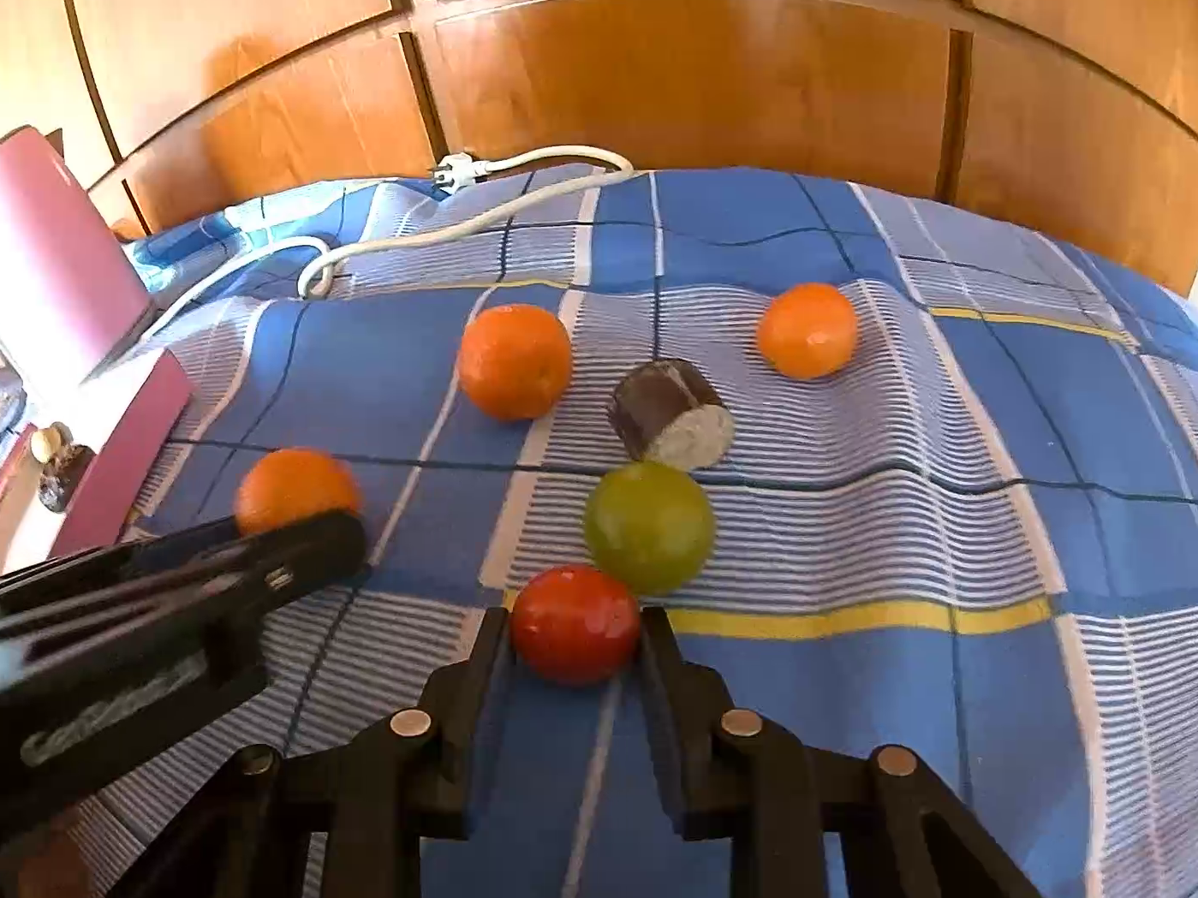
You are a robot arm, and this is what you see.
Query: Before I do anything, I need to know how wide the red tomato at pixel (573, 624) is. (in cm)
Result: 2.8 cm
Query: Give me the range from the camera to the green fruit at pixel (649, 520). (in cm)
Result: 11.9 cm
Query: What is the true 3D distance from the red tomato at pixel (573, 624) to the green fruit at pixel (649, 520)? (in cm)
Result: 3.0 cm
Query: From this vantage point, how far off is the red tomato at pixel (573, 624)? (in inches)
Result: 4.2 in
